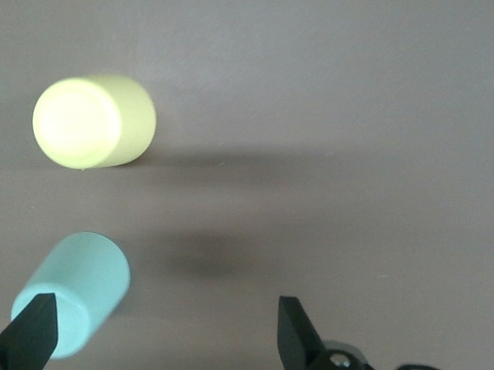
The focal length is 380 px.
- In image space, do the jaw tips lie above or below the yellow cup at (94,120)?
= below
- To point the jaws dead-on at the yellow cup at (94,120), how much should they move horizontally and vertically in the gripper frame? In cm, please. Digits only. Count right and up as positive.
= -5.1, 8.1
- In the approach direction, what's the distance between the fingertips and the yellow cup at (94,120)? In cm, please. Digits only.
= 7.8
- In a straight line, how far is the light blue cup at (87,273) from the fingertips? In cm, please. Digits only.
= 13.5
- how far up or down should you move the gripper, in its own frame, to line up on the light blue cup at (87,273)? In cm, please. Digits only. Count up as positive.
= -3.1
